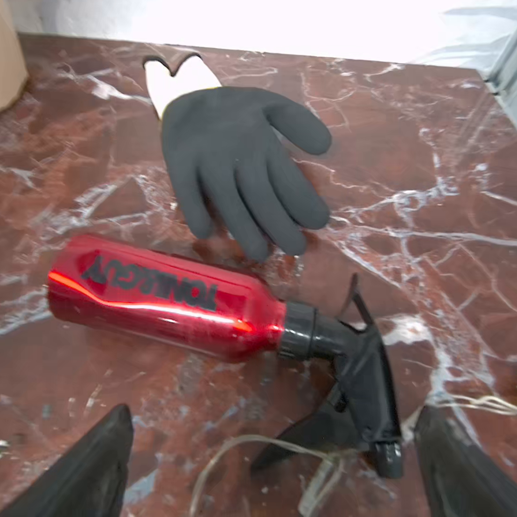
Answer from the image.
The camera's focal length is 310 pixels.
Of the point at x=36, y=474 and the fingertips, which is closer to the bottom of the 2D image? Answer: the point at x=36, y=474
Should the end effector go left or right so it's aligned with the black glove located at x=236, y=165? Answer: left
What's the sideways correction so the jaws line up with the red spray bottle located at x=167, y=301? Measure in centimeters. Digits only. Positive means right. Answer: -5.3
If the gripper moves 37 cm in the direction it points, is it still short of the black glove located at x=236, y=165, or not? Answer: no
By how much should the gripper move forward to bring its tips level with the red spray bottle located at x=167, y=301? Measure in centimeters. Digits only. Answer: 6.5
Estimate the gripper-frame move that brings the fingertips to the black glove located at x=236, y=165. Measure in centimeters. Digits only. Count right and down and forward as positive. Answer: [-2.8, -2.9, 16.9]
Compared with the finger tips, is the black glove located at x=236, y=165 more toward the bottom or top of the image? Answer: top
